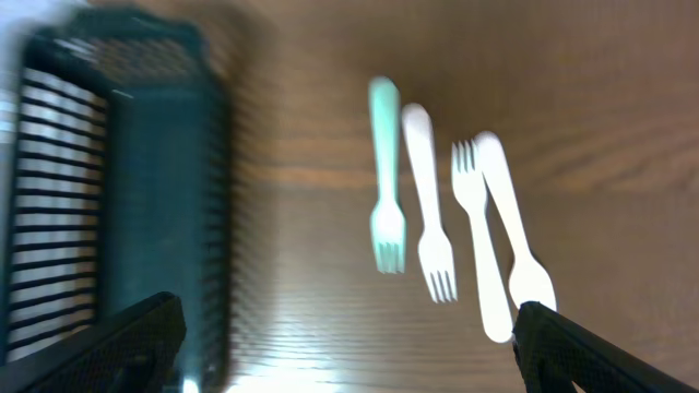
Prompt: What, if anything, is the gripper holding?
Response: It is holding nothing.

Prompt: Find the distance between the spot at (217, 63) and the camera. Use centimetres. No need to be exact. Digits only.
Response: 31

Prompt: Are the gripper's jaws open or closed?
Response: They are open.

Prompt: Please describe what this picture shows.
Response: Three white utensils and a pale green fork lie on a brown wooden surface beside a dark green slatted basket, with two black gripper fingers visible at the lower edge.

